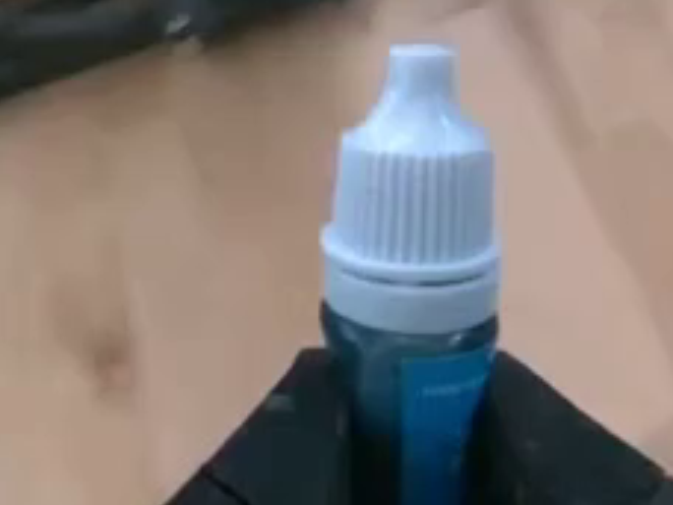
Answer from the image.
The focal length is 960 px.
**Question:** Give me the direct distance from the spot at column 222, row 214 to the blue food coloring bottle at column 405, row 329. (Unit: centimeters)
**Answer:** Close to 42.3 cm.

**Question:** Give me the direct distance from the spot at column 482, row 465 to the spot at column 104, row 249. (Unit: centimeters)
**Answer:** Close to 44.3 cm.

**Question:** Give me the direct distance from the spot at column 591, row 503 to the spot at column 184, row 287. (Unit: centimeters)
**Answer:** Close to 42.9 cm.

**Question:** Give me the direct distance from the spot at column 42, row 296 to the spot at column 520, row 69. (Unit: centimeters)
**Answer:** Close to 28.3 cm.

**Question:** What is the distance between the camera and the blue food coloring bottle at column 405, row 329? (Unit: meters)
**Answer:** Its depth is about 0.090 m.

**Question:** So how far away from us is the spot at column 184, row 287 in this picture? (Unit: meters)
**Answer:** Its depth is about 0.489 m.

